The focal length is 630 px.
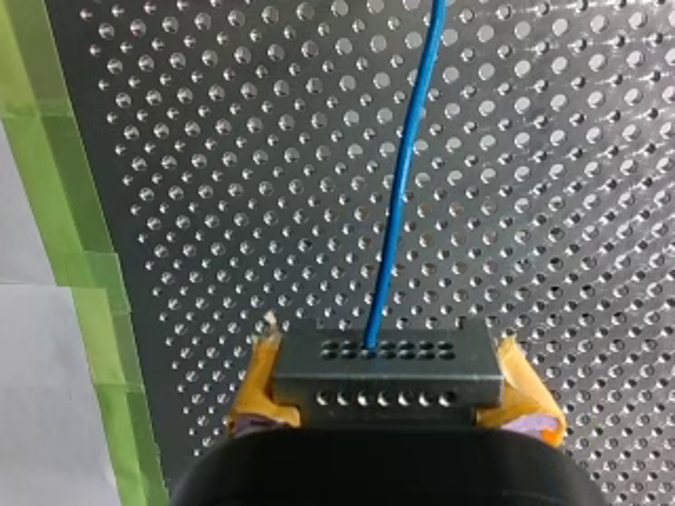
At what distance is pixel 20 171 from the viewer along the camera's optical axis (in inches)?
17.10

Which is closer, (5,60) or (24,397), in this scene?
(5,60)

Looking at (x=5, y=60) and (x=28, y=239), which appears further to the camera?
(x=28, y=239)

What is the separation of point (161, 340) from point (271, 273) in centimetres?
10.3

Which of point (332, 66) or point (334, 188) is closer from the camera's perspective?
point (332, 66)

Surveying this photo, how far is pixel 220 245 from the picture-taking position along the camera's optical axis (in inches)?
16.94

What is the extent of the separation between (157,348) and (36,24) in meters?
0.23

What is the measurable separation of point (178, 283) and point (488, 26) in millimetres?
261

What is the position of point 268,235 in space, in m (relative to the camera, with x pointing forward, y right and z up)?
(0.421, -0.045, 0.012)

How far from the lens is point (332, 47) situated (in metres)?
0.37

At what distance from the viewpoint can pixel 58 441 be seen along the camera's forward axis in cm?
53.2

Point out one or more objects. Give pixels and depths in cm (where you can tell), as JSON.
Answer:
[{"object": "connector", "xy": [389, 365]}, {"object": "counter", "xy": [612, 211], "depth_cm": 37.6}]

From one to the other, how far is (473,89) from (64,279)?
0.31 meters

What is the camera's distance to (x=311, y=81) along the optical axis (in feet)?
1.24

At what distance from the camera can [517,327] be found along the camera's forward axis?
416 mm

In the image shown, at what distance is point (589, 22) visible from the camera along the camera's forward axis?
33.9 cm

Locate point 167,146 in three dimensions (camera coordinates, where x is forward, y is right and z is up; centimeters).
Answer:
(40.9, -10.6, 6.7)

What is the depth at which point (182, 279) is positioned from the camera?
0.45 meters
